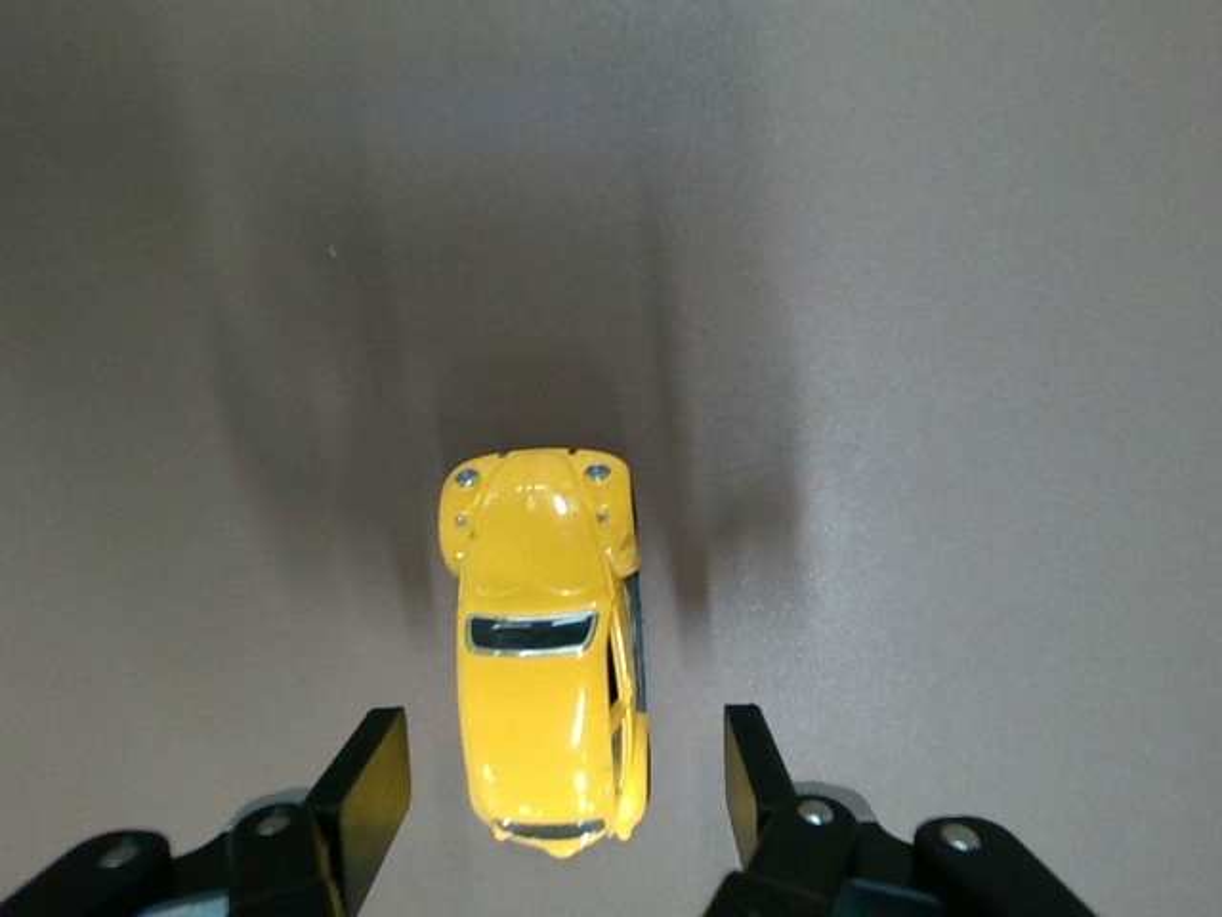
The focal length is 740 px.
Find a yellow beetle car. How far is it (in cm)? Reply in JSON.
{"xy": [545, 640], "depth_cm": 14.6}
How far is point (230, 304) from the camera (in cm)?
18.7
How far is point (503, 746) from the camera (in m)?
0.149
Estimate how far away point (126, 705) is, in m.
0.206
